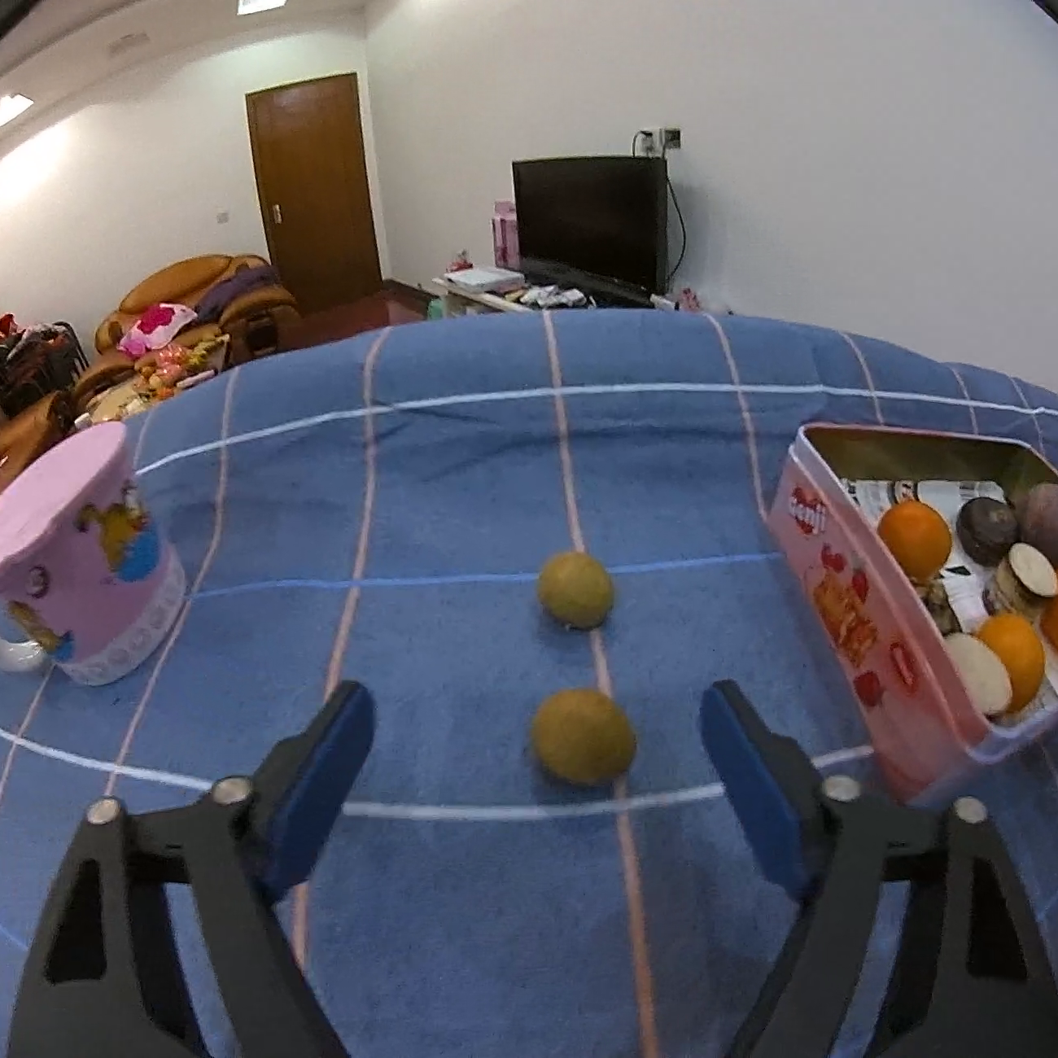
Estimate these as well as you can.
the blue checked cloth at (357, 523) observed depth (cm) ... 21.1
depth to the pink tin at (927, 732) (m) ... 0.103
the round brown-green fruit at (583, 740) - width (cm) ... 2.6
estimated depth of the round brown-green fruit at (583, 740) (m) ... 0.124
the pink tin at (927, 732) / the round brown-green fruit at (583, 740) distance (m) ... 0.102
